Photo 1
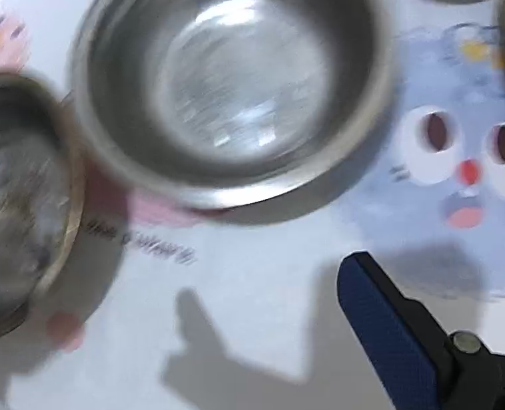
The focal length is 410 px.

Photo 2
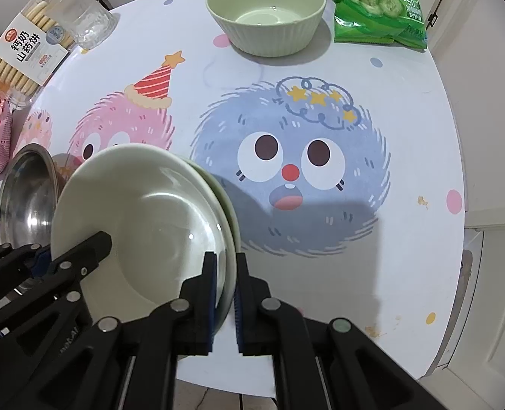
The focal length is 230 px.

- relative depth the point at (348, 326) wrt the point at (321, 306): -114 millimeters
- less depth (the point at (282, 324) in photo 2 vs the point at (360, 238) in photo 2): the point at (282, 324) in photo 2
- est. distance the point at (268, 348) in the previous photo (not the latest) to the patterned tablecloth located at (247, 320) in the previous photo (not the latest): 20 millimeters
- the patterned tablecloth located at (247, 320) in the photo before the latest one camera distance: 223 millimeters
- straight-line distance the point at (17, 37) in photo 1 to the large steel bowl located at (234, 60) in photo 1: 211 millimeters
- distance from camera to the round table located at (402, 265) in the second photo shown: 174 millimeters
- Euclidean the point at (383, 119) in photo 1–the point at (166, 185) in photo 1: 129 millimeters
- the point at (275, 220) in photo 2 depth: 191 millimeters
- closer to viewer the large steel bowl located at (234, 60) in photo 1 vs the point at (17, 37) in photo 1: the large steel bowl located at (234, 60) in photo 1
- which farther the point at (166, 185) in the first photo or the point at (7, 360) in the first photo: the point at (7, 360) in the first photo
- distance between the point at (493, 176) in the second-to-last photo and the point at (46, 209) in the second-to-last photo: 286 millimeters
